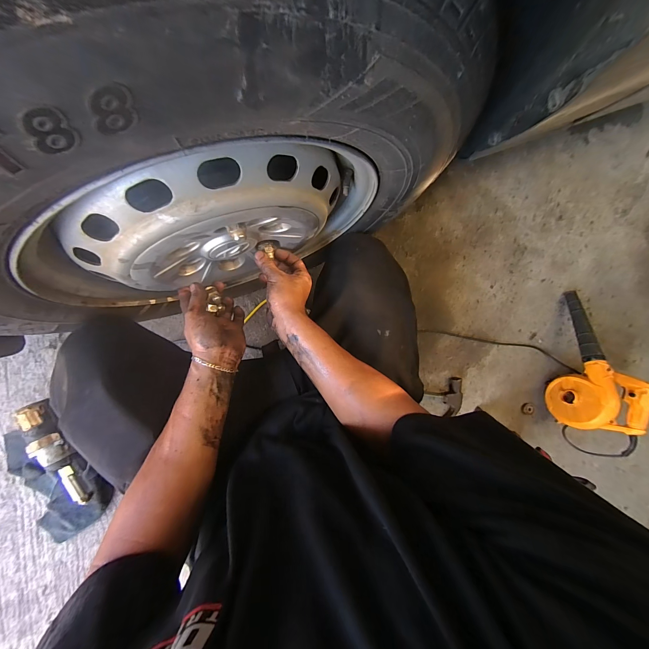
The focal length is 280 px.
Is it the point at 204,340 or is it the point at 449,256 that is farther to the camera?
the point at 449,256

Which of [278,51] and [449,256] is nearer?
[278,51]

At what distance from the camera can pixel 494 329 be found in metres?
0.853

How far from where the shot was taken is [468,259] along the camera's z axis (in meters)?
0.845

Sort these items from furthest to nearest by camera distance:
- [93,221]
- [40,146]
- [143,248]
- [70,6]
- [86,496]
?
[86,496] → [143,248] → [93,221] → [40,146] → [70,6]

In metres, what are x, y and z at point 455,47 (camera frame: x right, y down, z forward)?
(0.085, -0.179, 0.179)

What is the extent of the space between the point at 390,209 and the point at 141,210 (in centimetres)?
34.7

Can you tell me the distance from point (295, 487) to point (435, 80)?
1.201 feet

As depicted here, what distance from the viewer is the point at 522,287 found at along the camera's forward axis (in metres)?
0.861

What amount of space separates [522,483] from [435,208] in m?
0.816

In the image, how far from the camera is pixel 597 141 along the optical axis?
0.907 meters

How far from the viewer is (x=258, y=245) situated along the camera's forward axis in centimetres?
44.9

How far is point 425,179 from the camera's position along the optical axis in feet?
1.184

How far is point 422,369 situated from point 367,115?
746 mm

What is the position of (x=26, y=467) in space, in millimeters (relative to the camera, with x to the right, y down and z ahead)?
(-712, 342, 661)

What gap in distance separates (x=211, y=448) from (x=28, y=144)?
32.3cm

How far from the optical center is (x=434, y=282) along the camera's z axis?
2.729 ft

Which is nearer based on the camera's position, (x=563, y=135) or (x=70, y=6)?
(x=70, y=6)

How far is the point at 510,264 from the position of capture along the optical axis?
0.862m

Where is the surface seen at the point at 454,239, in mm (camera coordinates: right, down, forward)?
(399, -262, 846)

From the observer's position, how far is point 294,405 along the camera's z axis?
413mm

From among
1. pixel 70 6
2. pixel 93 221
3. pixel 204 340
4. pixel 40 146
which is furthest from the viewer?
pixel 204 340

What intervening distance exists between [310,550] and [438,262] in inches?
31.46
